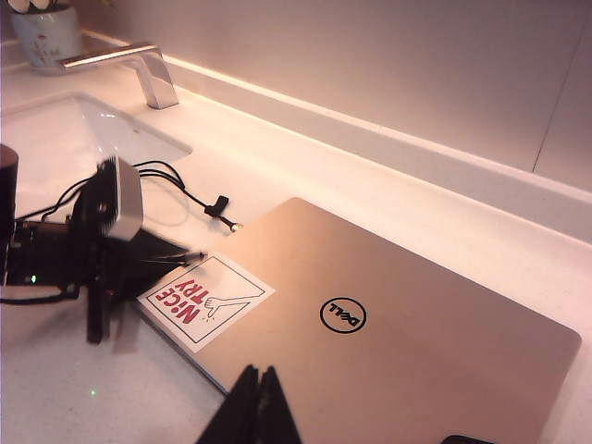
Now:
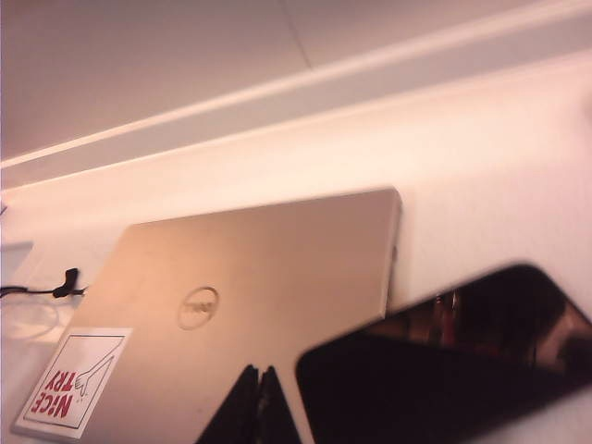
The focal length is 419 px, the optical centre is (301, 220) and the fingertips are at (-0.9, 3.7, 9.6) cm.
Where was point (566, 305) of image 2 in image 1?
out of view
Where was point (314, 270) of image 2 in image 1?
[472, 361]
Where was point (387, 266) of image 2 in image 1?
[549, 413]
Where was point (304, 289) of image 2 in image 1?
[456, 372]
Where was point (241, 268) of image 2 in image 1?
[396, 308]
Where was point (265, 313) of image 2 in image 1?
[408, 365]
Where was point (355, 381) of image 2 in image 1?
out of view
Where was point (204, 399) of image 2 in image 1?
[329, 404]
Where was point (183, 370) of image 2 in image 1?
[313, 361]
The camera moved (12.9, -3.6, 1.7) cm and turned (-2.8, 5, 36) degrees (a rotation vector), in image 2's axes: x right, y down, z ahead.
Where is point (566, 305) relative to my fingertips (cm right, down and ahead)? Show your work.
Match in image 1: out of view, so can't triangulate
Depth ≈ 24.1 cm
Right of the camera = (x - centre x) · depth / focal length = (566 - 301) · 24.1 / 419 = 15.2 cm
Down from the camera = (y - centre y) · depth / focal length = (305 - 220) · 24.1 / 419 = 4.9 cm
Offset = (right, down, depth) - fingertips = (15.2, 4.9, 24.1) - (-0.9, 3.7, 9.6) = (16.1, 1.2, 14.5) cm
Between the fingers? no
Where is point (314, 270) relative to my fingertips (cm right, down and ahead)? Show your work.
Match in image 1: (472, 361)
Lens distortion: small
Corrected for the turn = (472, 361) rotated by (2.8, -5, -36) degrees = (473, 225)
Disparity in x = 473 - 314 = 159 px
Pixels from centre = 473 - 301 = 172 px
Depth = (focal length · move right - pixels from centre · move ahead) / disparity = (419 · 12.9 - 172 · 1.7) / 159 = (5405.1 - 292.4) / 159 = 5112.7 / 159 = 32.2 cm
Right of the camera = (x - centre x) · depth / focal length = (314 - 301) · 32.2 / 419 = 1.0 cm
Down from the camera = (y - centre y) · depth / focal length = (270 - 220) · 32.2 / 419 = 3.8 cm
Offset = (right, down, depth) - fingertips = (1.0, 3.8, 32.2) - (-0.9, 3.7, 9.6) = (1.9, 0.1, 22.6) cm
Between the fingers? no
